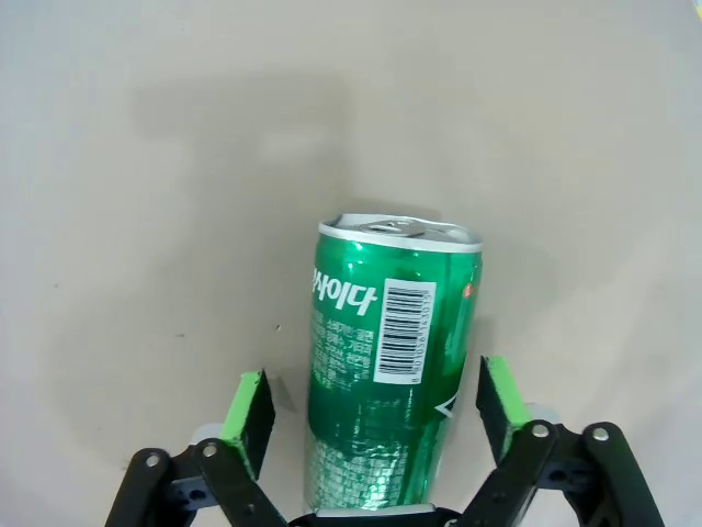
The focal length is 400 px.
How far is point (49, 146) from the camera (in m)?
0.119
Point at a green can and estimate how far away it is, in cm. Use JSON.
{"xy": [396, 279], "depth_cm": 10.4}
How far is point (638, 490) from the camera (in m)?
0.073
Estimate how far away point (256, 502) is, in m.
0.084
